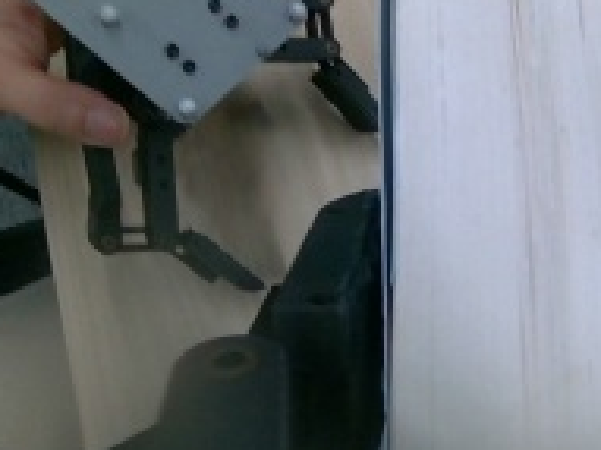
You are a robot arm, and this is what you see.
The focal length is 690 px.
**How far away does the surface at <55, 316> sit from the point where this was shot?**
44.4 centimeters.

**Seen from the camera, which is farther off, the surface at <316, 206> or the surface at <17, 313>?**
The surface at <17, 313>.

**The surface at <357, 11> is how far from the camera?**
38.2 centimeters.

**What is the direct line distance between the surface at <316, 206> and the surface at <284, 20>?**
12.2 centimeters.

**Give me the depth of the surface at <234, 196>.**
35.5 centimeters.

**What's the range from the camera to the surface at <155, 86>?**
23.3 centimeters.

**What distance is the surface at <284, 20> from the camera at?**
24.2 centimeters.

